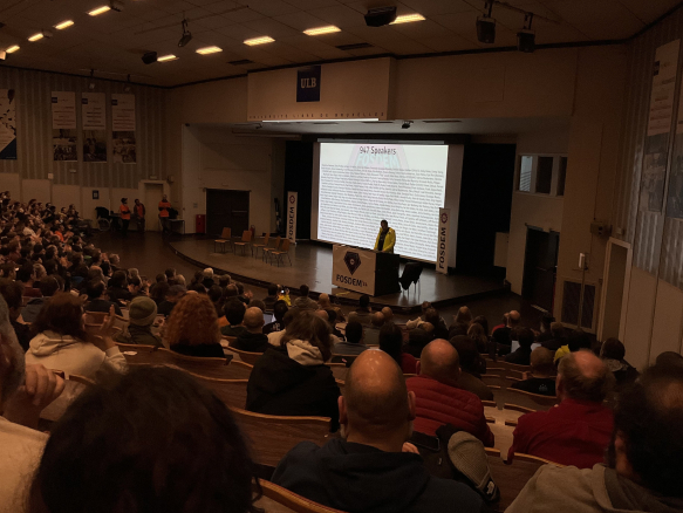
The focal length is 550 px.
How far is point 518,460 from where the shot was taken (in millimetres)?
2186

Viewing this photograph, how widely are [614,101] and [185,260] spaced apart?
35.9 ft

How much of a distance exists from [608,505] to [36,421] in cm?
147

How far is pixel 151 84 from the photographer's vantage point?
1903cm

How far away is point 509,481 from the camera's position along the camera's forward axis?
211 centimetres

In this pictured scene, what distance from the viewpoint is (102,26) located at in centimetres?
1125

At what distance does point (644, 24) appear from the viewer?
791 centimetres

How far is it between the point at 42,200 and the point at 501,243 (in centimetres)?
1505

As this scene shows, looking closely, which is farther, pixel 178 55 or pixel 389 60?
pixel 178 55

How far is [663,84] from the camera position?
23.4ft

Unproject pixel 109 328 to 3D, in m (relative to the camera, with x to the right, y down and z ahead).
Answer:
(-1.56, 0.49, 3.68)

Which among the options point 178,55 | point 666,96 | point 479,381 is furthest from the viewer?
point 178,55

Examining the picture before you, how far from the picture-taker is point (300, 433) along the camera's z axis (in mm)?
2386

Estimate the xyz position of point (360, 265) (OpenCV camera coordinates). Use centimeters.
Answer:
(39, 18, 1126)

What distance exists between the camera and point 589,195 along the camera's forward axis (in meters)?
9.33

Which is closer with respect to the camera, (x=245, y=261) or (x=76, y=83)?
(x=245, y=261)

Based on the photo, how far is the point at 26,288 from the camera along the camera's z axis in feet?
19.4

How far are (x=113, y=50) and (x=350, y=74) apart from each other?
6.35 metres

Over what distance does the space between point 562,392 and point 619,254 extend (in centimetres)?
721

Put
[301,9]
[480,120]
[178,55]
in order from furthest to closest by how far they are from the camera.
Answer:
[178,55], [480,120], [301,9]

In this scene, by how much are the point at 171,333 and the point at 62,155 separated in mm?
17545

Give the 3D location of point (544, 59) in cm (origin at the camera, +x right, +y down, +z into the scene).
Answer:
(351, -342, 943)

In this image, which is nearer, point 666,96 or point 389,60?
point 666,96
